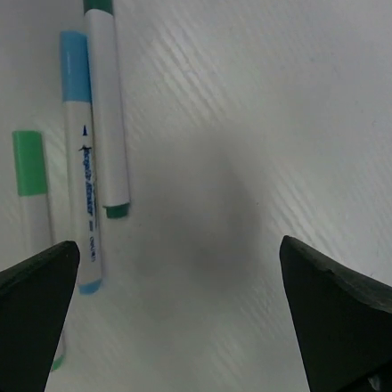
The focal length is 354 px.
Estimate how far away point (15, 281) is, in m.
0.098
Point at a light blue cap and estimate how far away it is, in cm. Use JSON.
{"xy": [75, 65], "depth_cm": 15.8}
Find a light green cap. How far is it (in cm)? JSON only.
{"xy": [28, 163], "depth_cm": 16.5}
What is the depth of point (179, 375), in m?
0.190
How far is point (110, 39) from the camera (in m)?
0.161
